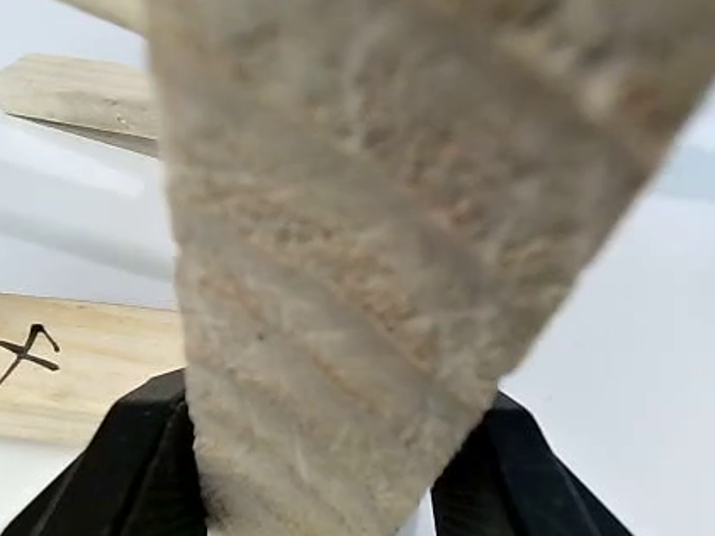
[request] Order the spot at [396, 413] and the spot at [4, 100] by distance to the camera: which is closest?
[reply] The spot at [396, 413] is nearer the lens.
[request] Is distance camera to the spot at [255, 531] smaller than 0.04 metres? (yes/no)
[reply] No.
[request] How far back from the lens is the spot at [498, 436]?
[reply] The spot at [498, 436] sits about 0.064 metres away.
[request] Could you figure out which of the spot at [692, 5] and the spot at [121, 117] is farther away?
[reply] The spot at [121, 117].
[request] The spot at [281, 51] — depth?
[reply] 0.035 metres or so.
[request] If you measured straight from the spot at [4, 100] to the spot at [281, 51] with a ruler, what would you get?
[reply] About 0.313 metres, straight-line.
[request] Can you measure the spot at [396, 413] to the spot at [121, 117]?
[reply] ~0.263 metres
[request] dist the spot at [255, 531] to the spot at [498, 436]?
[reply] approx 0.037 metres
